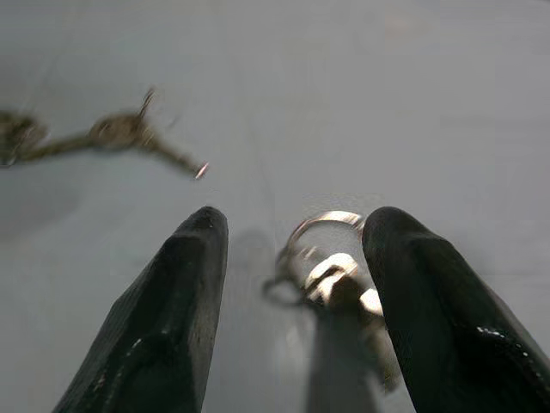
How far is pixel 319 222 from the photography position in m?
0.14

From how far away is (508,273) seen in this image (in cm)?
13.4

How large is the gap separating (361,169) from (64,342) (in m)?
0.13

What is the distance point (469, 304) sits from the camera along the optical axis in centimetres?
6.1

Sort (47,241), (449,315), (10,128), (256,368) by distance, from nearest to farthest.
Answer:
(449,315) → (256,368) → (47,241) → (10,128)

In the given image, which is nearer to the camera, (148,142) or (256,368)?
(256,368)

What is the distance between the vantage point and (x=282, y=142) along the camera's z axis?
0.576 feet

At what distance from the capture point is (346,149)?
0.18 meters

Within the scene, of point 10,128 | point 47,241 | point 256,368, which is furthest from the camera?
point 10,128

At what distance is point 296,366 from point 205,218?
0.05 m

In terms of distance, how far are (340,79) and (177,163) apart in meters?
0.13

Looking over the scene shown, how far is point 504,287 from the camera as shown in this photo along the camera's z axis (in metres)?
0.13

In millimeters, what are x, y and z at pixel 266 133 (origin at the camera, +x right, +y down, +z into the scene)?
(-5, -35, 179)

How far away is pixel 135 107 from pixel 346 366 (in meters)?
0.16

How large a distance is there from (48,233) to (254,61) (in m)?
0.16

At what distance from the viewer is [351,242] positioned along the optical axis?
135 millimetres

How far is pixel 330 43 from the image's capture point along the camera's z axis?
261mm

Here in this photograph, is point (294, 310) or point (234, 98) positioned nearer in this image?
point (294, 310)

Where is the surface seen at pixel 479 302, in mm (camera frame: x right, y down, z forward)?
(36, 18, 61)

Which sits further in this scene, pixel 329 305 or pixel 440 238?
pixel 329 305

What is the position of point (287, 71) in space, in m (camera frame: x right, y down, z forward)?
(0.007, -0.085, 0.225)

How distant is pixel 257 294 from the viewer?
0.384ft

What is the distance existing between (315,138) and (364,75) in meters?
0.08
